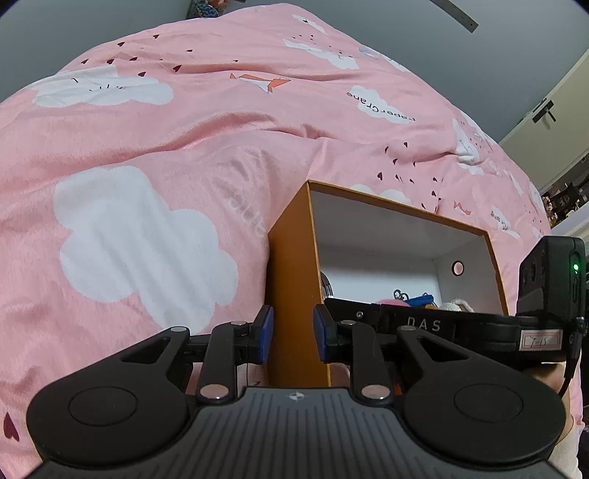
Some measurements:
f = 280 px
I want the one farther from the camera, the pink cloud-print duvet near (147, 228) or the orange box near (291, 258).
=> orange box
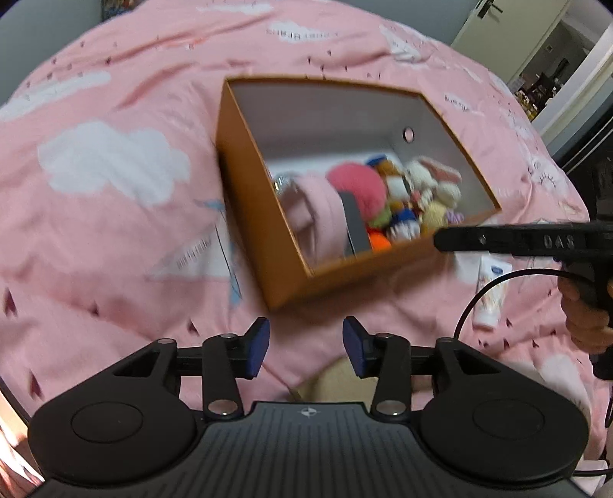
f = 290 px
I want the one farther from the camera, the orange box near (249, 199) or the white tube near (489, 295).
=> white tube
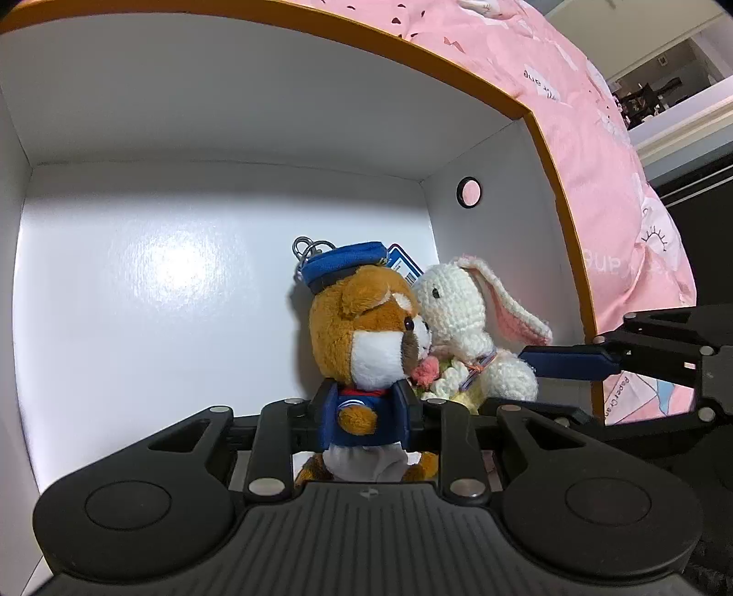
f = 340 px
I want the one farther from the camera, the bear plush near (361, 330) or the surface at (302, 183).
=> surface at (302, 183)
